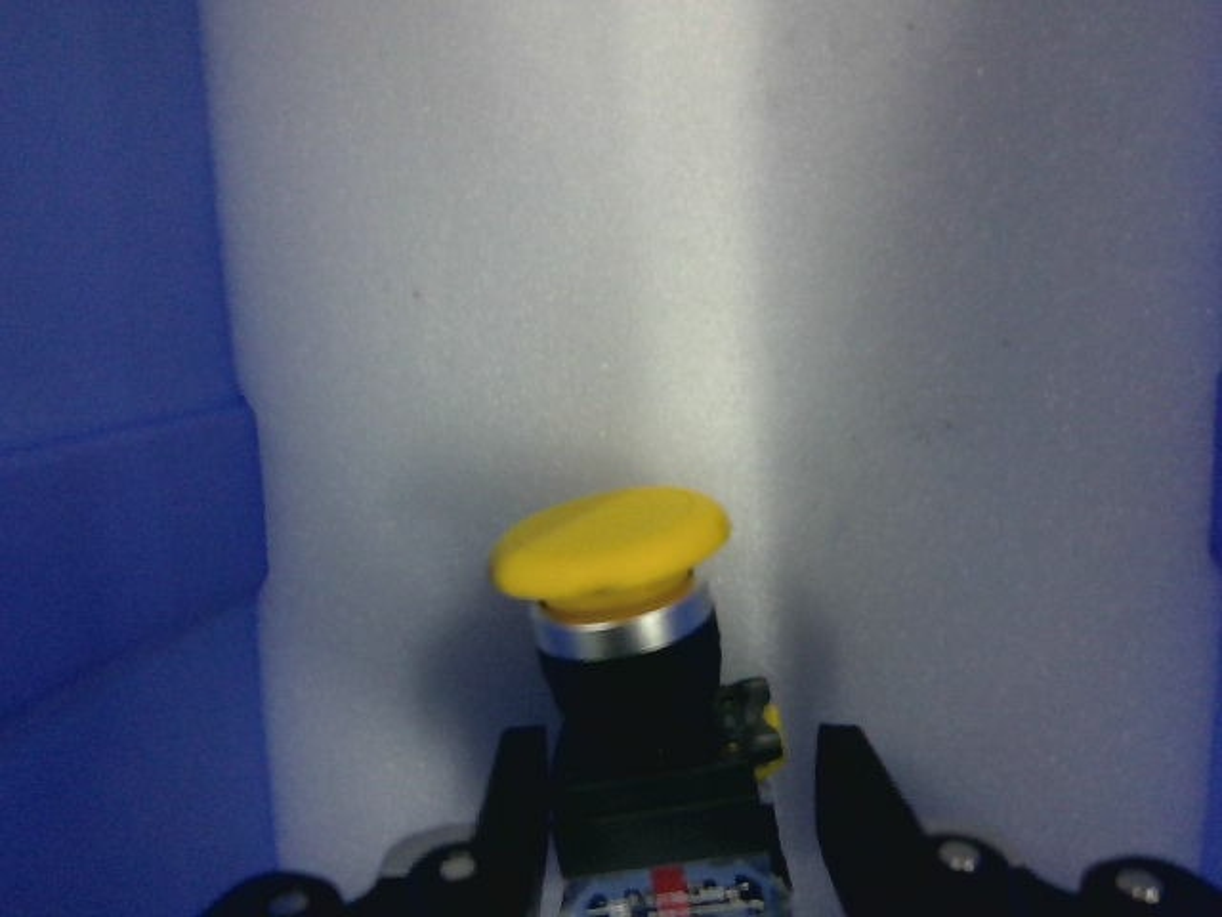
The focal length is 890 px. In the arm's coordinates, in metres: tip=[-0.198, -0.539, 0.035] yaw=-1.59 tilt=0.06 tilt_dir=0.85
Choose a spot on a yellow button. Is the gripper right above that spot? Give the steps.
Yellow button: pixel (604, 554)
Going straight down, the gripper lands at: (680, 778)
Gap right in the image ≈ -0.012 m
Gap up in the image ≈ 0.045 m
Image right, in the arm's axes = (cos(yaw), sin(yaw)) = (cos(-1.59), sin(-1.59)) = (-0.019, -1.000)
Image up, in the arm's axes = (-sin(yaw), cos(yaw)) = (1.000, -0.019)
Move = gap right × image right + gap up × image up = -0.012 × (-0.019, -1.000) + 0.045 × (1.000, -0.019) = (0.045, 0.011) m
Target = tip + move = (-0.198, -0.539) + (0.045, 0.011) = (-0.153, -0.528) m
Length of the move = √(0.045² + 0.011²) = 0.046 m
Lined up (within 0.02 m)? 0.046 ≥ 0.02, so no
